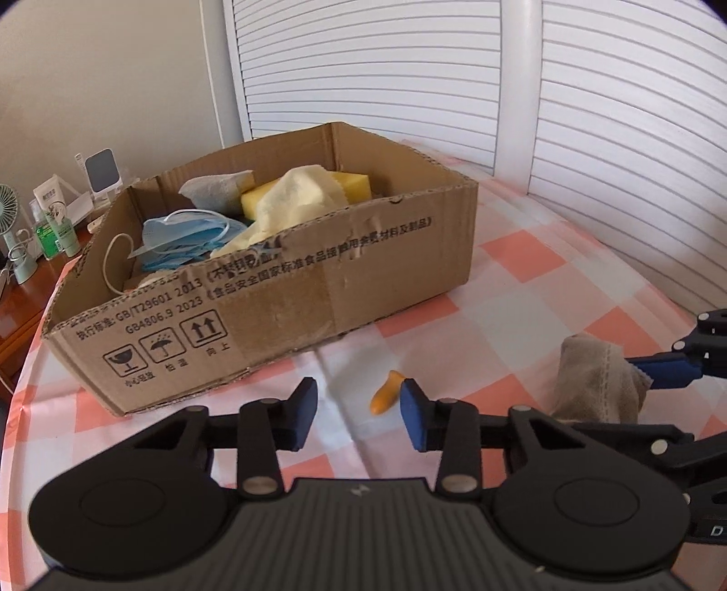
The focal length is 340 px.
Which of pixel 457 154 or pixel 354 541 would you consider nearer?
pixel 354 541

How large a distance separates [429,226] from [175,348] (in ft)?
0.478

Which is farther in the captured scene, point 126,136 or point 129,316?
point 126,136

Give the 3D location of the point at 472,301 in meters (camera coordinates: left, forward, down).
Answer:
(-0.076, 0.218, -0.003)

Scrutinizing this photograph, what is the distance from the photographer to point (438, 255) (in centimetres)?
19.1

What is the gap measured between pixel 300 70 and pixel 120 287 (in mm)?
588

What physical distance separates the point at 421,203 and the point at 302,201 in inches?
3.22

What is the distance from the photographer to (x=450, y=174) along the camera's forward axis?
0.191 metres

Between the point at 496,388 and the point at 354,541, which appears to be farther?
the point at 496,388

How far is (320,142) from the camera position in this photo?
13.94 inches

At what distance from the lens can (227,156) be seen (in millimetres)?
320

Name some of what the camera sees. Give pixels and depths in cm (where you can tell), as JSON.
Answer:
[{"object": "open cardboard box", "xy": [319, 295], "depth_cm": 17.2}, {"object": "yellow sponge", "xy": [351, 181], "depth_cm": 24.0}, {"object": "pale yellow cloth", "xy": [296, 200], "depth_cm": 20.7}, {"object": "small orange earplug", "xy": [386, 400], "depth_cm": 16.4}, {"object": "crumpled beige mesh cloth", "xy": [590, 385]}, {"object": "wooden bedside stand", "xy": [28, 299]}]

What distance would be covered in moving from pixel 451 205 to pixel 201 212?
0.190 metres

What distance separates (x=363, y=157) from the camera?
12.26 inches

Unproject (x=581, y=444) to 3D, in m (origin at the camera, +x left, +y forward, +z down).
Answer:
(-0.057, 0.068, 0.035)

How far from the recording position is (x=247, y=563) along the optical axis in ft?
0.122

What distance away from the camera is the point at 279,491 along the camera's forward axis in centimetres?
5.7

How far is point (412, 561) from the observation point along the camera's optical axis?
3.9 centimetres
